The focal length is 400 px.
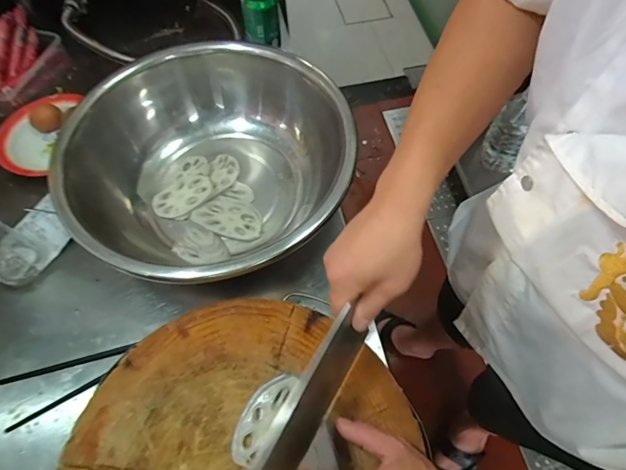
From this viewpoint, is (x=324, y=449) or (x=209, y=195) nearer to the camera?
(x=324, y=449)

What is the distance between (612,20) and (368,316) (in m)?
0.28

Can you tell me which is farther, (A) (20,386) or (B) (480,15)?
(A) (20,386)

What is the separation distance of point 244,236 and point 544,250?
1.338 ft

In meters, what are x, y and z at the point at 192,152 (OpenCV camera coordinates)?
(-0.200, -0.138, 0.677)

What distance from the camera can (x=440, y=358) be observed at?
50.33 inches

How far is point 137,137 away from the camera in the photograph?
0.61 meters

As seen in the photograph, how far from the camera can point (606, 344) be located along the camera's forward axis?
0.949 ft

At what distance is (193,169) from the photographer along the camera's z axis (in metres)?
0.65

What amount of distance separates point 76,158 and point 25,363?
27.0 cm

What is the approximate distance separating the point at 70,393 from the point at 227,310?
8.94 inches

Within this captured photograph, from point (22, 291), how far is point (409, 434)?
556mm

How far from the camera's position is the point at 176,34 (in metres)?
0.85

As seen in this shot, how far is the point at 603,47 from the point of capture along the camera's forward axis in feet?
0.73

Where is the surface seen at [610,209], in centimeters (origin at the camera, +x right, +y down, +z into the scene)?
(16.0, -1.4, 21.1)

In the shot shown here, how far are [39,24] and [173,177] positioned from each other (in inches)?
16.03

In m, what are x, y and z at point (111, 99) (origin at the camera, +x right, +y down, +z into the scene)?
(-0.288, -0.195, 0.588)

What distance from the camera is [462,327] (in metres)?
0.59

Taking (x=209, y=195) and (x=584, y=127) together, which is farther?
(x=209, y=195)

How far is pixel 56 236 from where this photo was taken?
603 millimetres

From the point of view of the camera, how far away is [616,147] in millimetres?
206

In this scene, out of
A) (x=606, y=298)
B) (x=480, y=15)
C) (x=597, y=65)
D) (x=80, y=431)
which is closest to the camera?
(x=597, y=65)

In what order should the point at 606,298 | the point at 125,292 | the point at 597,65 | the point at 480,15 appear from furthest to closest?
the point at 125,292, the point at 480,15, the point at 606,298, the point at 597,65
